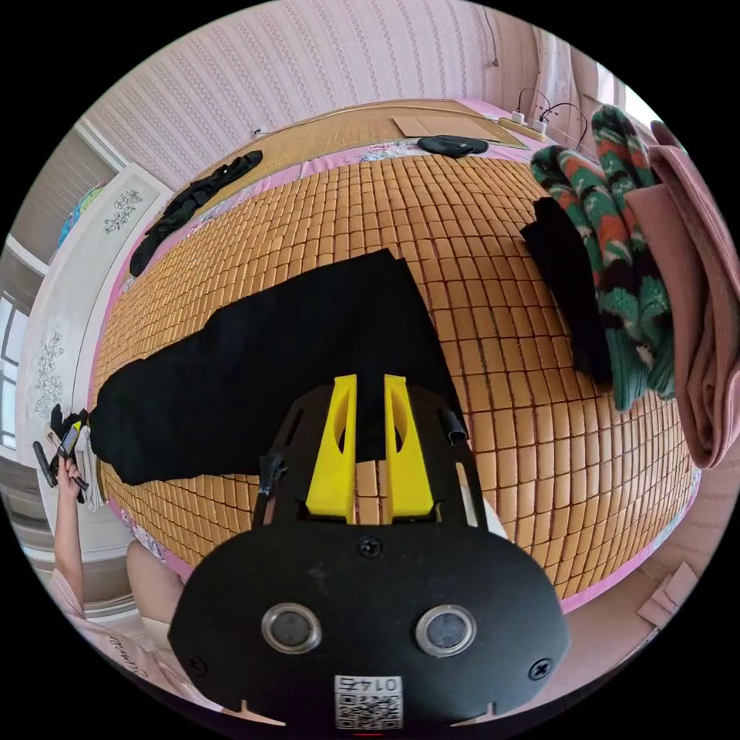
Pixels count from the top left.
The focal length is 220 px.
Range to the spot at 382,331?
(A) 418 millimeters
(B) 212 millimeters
(B) 212 millimeters
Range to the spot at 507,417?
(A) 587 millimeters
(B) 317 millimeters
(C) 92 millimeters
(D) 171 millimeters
(D) 171 millimeters
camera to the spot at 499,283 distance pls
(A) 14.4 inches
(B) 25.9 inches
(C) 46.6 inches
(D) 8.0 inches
(D) 8.0 inches
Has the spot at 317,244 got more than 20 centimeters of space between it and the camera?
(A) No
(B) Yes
(B) Yes
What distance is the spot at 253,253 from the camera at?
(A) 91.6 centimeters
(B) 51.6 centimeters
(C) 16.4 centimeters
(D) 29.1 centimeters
(D) 29.1 centimeters
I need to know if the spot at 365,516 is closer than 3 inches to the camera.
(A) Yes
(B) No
(B) No
